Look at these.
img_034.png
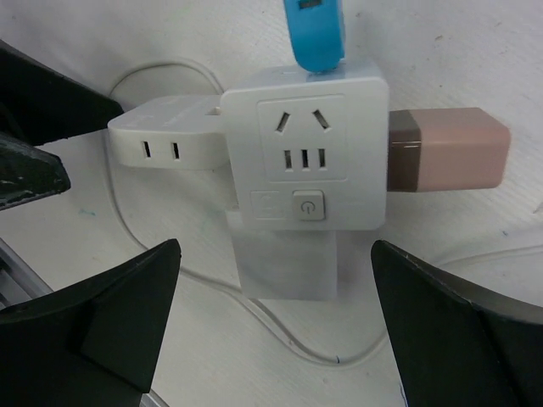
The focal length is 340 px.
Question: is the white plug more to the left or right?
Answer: Left.

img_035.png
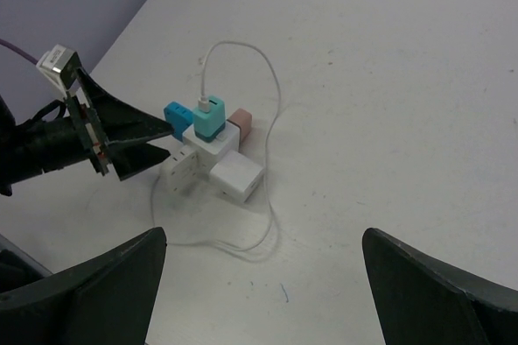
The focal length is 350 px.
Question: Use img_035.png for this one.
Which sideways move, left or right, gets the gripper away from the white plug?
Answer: Right.

